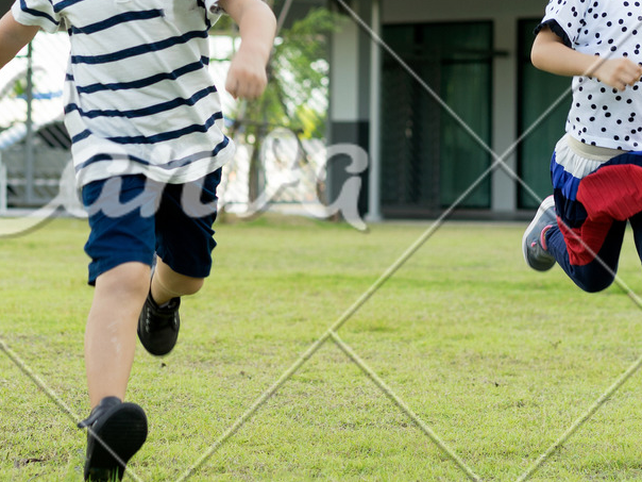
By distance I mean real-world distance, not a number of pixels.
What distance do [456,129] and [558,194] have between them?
15.0 meters

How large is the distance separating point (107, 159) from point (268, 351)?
6.07 ft

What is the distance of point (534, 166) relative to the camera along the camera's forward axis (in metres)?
18.4

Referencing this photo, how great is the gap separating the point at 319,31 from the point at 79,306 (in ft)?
37.9

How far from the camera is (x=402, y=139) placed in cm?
1850

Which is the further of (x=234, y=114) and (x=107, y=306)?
(x=234, y=114)

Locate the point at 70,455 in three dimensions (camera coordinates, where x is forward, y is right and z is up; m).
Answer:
(2.95, -0.51, -0.44)

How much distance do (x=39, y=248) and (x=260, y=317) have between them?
14.6ft

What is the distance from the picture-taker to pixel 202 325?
531 cm

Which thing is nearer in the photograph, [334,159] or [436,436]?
[436,436]

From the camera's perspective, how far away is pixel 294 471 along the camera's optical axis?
2852 mm

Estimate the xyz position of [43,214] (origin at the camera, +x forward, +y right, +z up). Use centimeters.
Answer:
(1663, -324, 30)

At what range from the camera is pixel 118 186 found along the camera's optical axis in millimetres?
2873

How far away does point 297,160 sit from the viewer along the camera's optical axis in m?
16.7

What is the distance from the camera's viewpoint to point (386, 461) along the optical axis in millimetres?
2981

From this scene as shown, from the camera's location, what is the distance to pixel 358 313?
580 cm

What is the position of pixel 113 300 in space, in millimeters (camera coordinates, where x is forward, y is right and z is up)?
(2792, -405, -117)

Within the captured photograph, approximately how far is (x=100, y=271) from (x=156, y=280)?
588 millimetres

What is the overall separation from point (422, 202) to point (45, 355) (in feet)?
47.0

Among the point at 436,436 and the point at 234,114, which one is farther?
the point at 234,114

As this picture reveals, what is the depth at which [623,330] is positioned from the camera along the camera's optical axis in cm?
536
